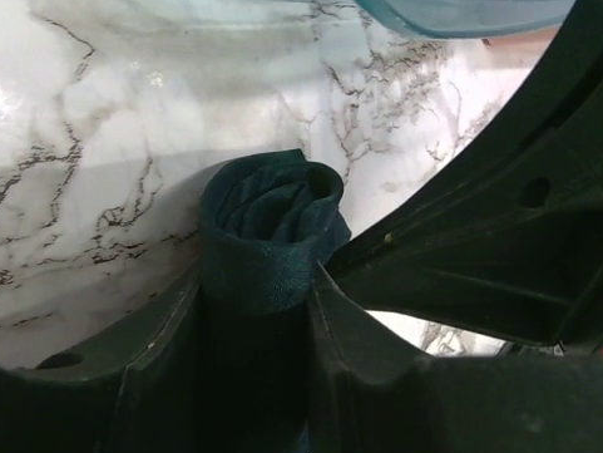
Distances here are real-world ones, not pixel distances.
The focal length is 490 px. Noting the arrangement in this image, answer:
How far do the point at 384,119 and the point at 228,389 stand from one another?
0.620 ft

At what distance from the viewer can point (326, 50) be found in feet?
0.716

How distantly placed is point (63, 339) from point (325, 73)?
0.501ft

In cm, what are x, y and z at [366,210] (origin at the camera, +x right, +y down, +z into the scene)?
(3.3, -0.9, 25.5)

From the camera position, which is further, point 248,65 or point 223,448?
point 248,65

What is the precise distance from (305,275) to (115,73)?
82mm

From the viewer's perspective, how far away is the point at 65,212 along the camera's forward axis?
128mm

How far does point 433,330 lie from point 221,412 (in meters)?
0.246

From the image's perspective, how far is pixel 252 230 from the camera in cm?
12.8

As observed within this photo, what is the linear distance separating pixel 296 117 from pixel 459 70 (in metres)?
0.193

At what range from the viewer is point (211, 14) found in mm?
164

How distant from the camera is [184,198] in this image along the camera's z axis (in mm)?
160

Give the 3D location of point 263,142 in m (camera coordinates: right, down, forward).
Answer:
(-0.015, -0.033, 0.189)

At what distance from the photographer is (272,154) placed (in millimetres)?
174

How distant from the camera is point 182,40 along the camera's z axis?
15.5 cm

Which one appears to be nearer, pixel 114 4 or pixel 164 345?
pixel 164 345

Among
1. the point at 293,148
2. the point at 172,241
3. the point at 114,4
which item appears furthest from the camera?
the point at 293,148

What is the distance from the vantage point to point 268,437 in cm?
11.3

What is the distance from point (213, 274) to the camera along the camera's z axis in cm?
10.7

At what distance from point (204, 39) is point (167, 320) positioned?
0.106m

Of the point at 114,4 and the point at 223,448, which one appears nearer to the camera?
the point at 223,448

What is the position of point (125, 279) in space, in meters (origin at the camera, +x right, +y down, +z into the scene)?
(-0.052, 0.016, 0.144)

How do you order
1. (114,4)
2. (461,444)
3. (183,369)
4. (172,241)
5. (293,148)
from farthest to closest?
(293,148), (172,241), (114,4), (183,369), (461,444)
